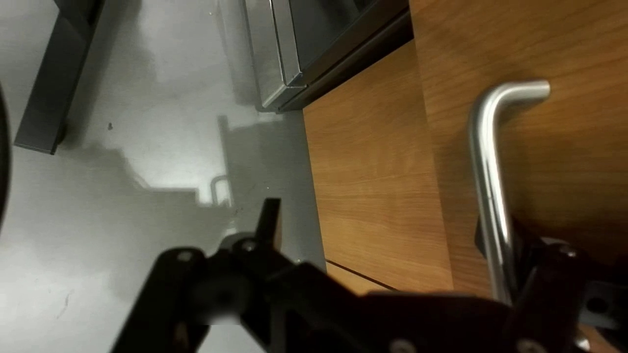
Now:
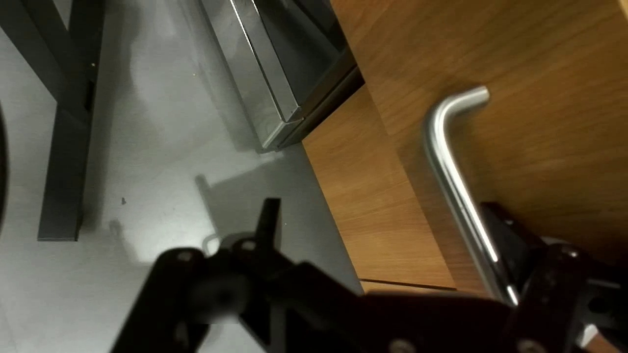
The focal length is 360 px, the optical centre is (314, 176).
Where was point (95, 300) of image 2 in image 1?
[62, 216]
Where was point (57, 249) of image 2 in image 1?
[34, 158]
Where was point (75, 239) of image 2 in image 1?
[52, 152]
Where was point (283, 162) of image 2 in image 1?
[281, 125]
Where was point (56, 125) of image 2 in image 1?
[53, 32]
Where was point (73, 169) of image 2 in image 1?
[62, 82]
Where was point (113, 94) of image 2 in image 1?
[121, 14]
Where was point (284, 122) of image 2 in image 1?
[285, 86]
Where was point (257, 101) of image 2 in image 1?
[265, 57]
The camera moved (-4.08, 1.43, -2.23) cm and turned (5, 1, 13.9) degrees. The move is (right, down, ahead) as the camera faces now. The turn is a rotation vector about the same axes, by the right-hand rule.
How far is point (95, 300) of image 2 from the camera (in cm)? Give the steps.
In image 1: (62, 216)
Lens distortion: small
Corrected for the turn = (62, 216) rotated by (-5, -1, -13.9) degrees = (69, 311)
Parallax in x = 69 - 95 = -26 px
Pixels from centre = 69 - 314 = -245 px
Depth = (focal length * move right - pixels from centre * move ahead) / parallax = (360 * (-4.08) - (-245) * (-2.23)) / (-26) = (-1468.8 - 546.35) / (-26) = -2015.15 / (-26) = 77.5 cm
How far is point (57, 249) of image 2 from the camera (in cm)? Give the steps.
In image 1: (34, 158)
Lens distortion: small
Corrected for the turn = (34, 158) rotated by (-5, -1, -13.9) degrees = (29, 259)
Parallax in x = 29 - 57 = -28 px
Pixels from centre = 29 - 314 = -285 px
Depth = (focal length * move right - pixels from centre * move ahead) / parallax = (360 * (-4.08) - (-285) * (-2.23)) / (-28) = (-1468.8 - 635.55) / (-28) = -2104.35 / (-28) = 75.2 cm
